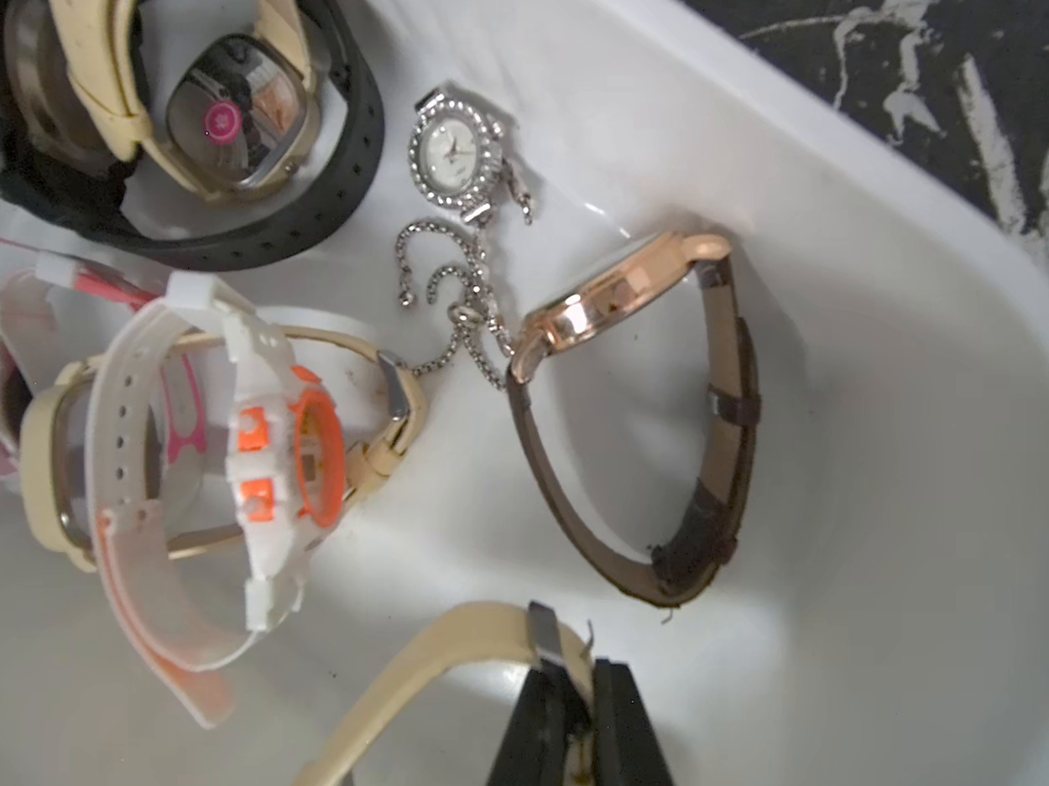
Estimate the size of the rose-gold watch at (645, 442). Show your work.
Actual size ~ 6.9 cm
Opposite edges: (608, 269), (680, 604)
Size in the image = sqrt((680 - 608)**2 + (604 - 269)**2) = 343 px
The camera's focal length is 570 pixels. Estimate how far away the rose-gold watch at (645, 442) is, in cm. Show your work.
Distance = focal length * actual size / size in the image = 570 * 6.9 / 343 = 11.5 cm
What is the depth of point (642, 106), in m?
0.105
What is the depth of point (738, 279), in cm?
13.2
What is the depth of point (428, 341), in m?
0.147
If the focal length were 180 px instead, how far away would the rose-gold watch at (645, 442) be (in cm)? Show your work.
Distance = focal length * actual size / size in the image = 180 * 6.9 / 343 = 3.6 cm
